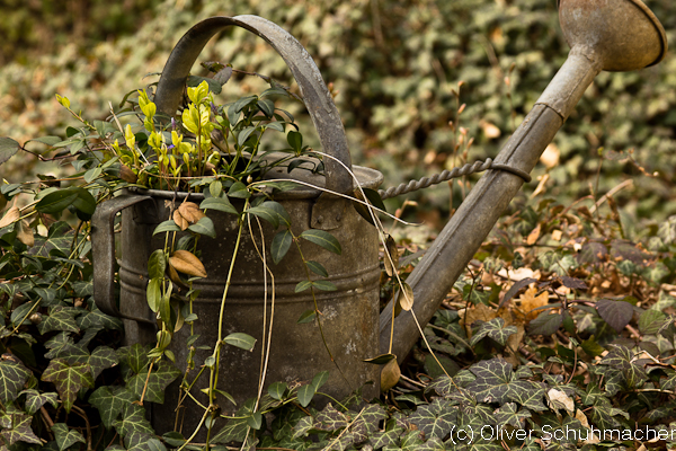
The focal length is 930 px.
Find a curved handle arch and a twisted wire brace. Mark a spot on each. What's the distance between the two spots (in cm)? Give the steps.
Curved handle arch: pixel (299, 72), depth ≈ 80.0 cm
Twisted wire brace: pixel (448, 177), depth ≈ 89.0 cm
Offset across the image ≈ 16.5 cm
Depth offset = 89.0 - 80.0 = 9.0 cm
Distance = √(offset across the image² + depth offset²) = √(16.5² + 9.0²) = 18.8 cm
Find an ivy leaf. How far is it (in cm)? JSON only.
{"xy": [154, 381], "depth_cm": 81.7}
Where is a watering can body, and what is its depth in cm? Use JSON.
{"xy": [254, 300], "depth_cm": 82.2}
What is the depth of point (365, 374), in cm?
88.3
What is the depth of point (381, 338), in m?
0.919
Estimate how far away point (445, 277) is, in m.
0.931
